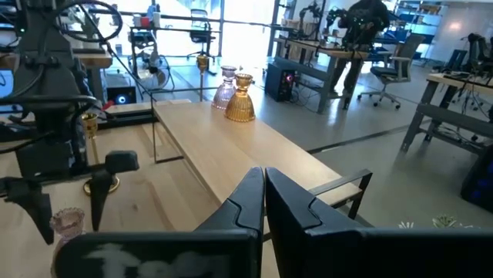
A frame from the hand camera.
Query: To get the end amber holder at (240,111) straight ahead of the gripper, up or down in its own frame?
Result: Down
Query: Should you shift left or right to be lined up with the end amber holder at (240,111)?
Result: Left
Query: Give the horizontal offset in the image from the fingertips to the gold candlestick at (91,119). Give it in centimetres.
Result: Left 28.0cm
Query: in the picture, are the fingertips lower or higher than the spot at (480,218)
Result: Higher
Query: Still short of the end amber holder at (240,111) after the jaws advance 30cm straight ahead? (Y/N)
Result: Y
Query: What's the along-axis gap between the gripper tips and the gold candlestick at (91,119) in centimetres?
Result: Around 32.3cm
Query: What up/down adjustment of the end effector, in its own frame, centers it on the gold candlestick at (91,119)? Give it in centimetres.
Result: Down 6.8cm
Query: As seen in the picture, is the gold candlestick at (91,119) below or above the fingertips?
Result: Above
